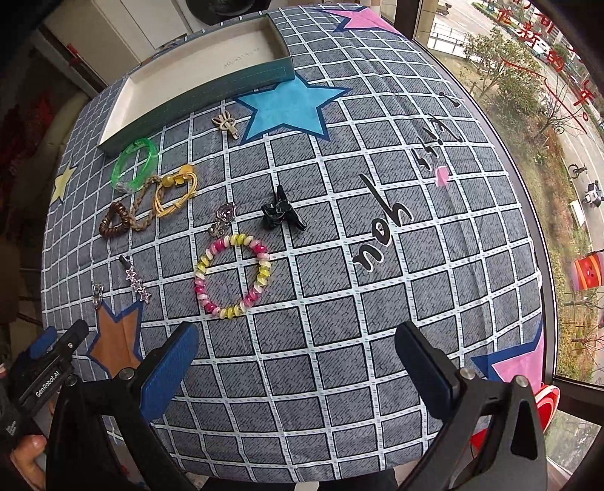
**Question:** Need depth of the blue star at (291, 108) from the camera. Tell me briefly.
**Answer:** 213 millimeters, roughly.

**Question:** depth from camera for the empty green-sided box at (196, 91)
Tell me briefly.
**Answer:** About 202 millimeters from the camera.

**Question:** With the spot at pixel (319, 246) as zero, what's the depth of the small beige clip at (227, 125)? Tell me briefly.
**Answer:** Looks like 32 millimeters.

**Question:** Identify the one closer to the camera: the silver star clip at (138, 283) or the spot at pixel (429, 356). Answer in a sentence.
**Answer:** The nearer one is the spot at pixel (429, 356).

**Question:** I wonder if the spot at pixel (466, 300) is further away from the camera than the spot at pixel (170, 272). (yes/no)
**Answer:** No.

